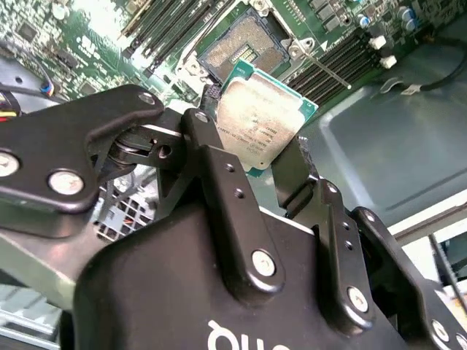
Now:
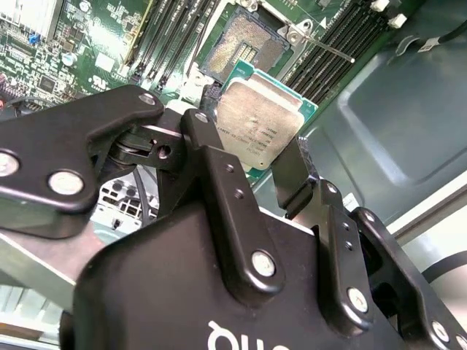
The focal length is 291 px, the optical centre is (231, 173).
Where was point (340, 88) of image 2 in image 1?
[324, 110]
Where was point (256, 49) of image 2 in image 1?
[257, 54]
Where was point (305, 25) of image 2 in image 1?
[307, 43]
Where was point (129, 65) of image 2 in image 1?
[126, 36]
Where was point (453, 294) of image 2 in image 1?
hidden
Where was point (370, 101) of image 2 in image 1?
[350, 128]
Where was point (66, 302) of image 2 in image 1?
on the gripper
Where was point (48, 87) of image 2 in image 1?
[28, 36]
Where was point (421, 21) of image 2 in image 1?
[406, 67]
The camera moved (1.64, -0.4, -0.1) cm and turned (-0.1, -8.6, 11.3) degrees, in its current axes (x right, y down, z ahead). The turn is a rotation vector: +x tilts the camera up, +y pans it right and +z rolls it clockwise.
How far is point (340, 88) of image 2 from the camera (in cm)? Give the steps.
Match in image 1: (324, 110)
Lens distortion: small
Without the rotation = (324, 110) rotated by (0.1, 8.6, -11.3) degrees = (359, 83)
Shift in x = 359 − 340 = 19 px
Pixels from centre = 359 − 231 = 128 px
Depth = (focal length × move right − pixels from centre × move ahead) / shift = (291 × 1.64 − 128 × (-0.1)) / 19 = (477.24 − (-12.8)) / 19 = 490.04 / 19 = 25.8 cm
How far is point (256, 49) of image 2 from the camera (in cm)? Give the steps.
Match in image 1: (257, 54)
Lens distortion: small
Without the rotation = (257, 54) rotated by (0.1, 8.6, -11.3) degrees = (277, 44)
Shift in x = 277 − 256 = 21 px
Pixels from centre = 277 − 231 = 46 px
Depth = (focal length × move right − pixels from centre × move ahead) / shift = (291 × 1.64 − 46 × (-0.1)) / 21 = (477.24 − (-4.6)) / 21 = 481.84 / 21 = 22.9 cm
